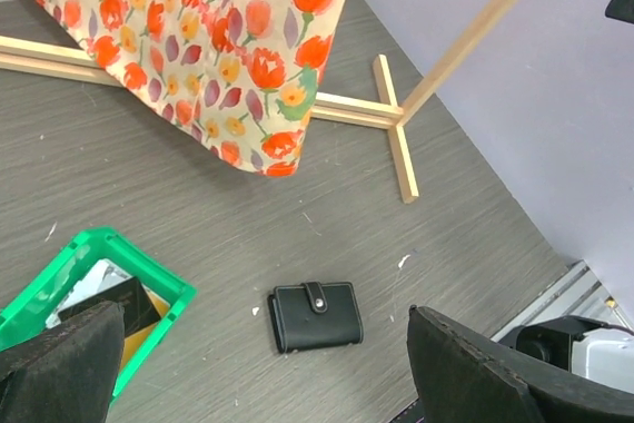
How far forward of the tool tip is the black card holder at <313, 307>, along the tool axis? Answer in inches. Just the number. 9.1
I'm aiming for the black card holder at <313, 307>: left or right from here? right
